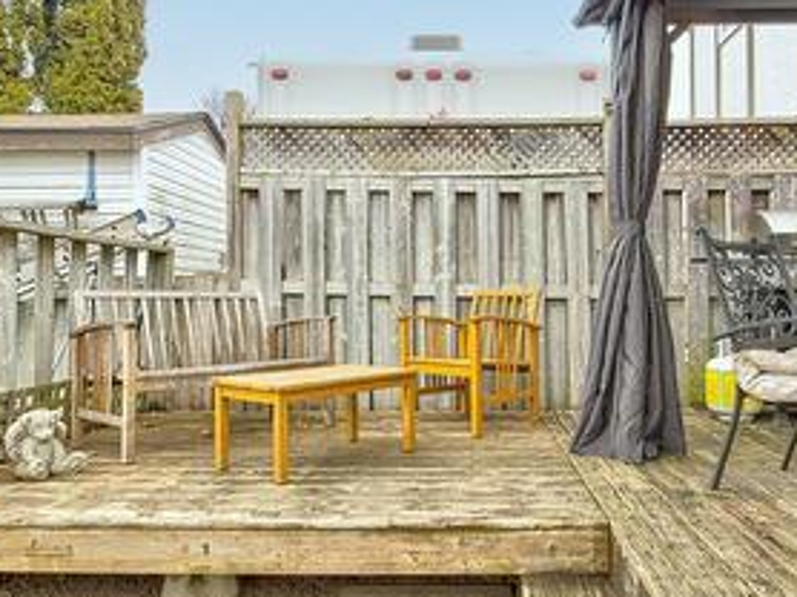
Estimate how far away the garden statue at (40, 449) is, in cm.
307.8
